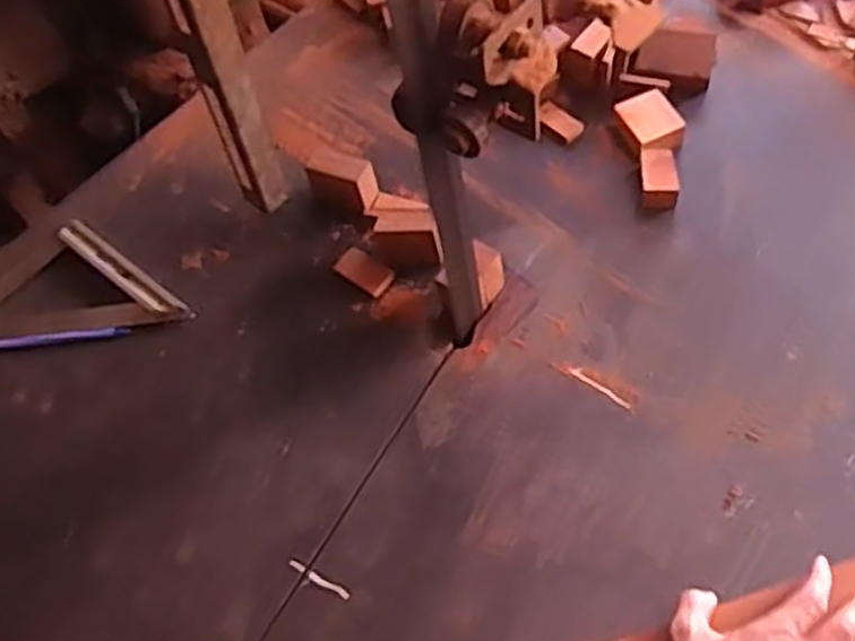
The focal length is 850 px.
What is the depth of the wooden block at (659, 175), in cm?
87.4
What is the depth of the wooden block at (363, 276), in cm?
82.3
